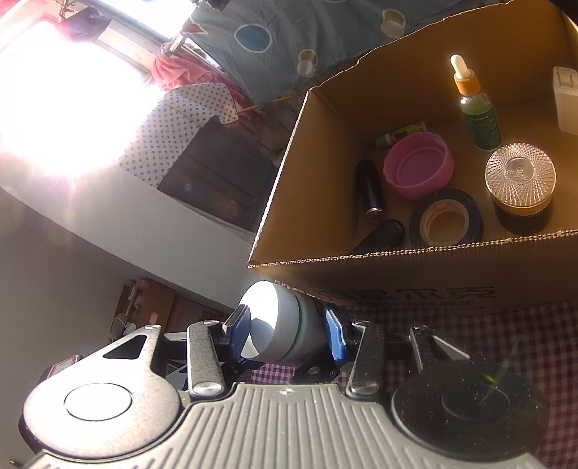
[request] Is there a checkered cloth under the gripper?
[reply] Yes, there is.
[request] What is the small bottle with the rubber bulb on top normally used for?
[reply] Dispensing liquid in drops
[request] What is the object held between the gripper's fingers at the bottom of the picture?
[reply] It is a rounded white object with a thin greenish line on it.
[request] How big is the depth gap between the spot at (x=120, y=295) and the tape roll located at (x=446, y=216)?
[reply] roughly 0.959 m
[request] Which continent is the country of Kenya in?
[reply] Kenya is in Africa.
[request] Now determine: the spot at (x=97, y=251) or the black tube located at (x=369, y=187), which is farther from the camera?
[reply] the spot at (x=97, y=251)
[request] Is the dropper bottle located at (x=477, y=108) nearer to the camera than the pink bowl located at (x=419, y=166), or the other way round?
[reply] the dropper bottle
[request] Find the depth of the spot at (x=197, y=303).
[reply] roughly 1.045 m
